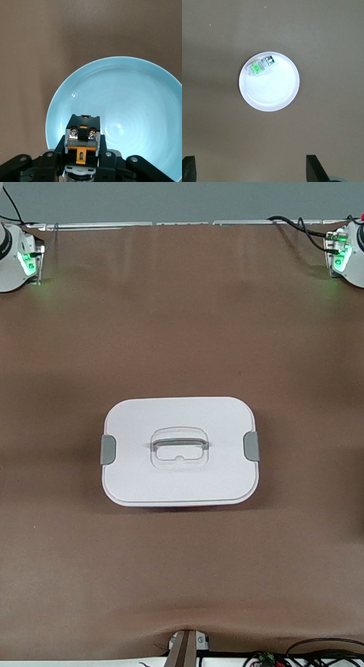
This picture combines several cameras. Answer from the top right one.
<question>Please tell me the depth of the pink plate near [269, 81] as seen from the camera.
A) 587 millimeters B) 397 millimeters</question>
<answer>A)</answer>
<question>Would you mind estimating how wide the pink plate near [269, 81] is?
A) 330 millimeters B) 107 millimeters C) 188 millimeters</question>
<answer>C)</answer>
